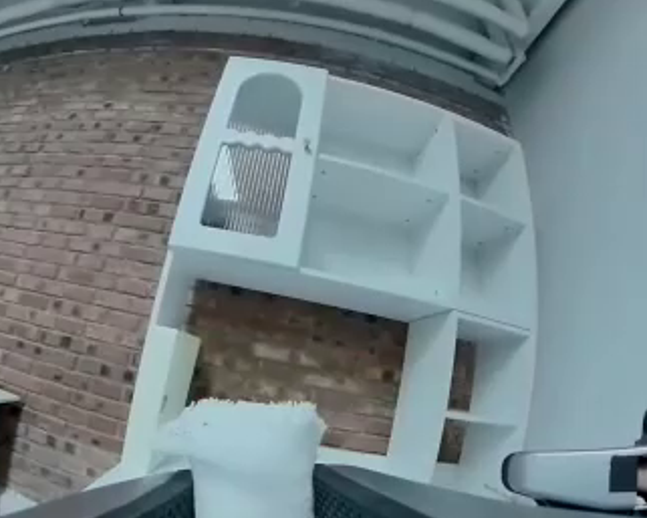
(1) What distance separates point (17, 357) from the camera?
Solution: around 657 mm
(2) How far is point (123, 148) from point (17, 357)?
Solution: around 880 mm
(3) Estimate depth: point (422, 261).
Solution: around 955 mm
